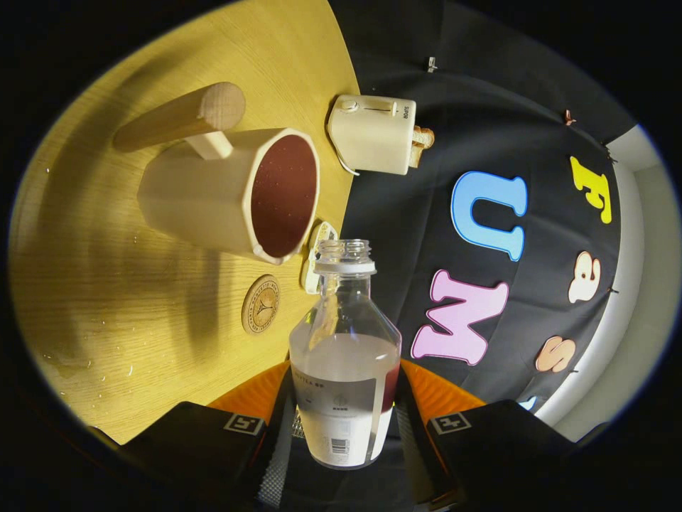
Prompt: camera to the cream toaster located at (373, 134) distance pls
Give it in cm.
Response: approx. 36.1 cm

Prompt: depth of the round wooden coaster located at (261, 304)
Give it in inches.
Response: approx. 11.4 in

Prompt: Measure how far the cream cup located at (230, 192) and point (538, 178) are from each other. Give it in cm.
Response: approx. 104.5 cm

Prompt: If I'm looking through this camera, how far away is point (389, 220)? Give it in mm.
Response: approx. 739 mm

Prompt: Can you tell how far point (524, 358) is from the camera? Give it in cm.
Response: approx. 64.2 cm

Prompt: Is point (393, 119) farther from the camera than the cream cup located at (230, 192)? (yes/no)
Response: yes

